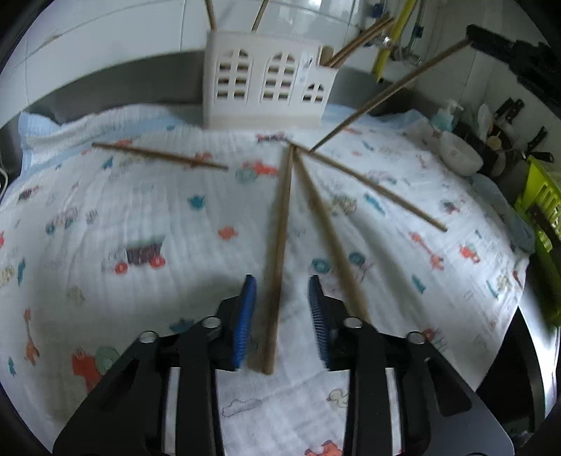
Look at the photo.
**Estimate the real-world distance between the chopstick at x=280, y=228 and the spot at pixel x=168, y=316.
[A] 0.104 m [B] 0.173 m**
A

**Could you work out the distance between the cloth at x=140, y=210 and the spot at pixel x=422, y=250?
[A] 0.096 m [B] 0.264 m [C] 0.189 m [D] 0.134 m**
B

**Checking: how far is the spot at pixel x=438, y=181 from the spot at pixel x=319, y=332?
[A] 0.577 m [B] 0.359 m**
B

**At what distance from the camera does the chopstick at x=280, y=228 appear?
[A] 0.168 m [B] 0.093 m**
A

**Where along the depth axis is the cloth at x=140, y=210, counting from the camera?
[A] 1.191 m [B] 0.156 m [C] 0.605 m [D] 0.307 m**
B

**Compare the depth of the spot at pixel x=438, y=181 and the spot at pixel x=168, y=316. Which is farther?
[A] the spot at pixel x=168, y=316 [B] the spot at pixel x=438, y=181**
B

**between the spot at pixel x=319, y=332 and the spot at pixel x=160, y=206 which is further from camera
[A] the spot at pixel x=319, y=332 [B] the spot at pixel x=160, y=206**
B

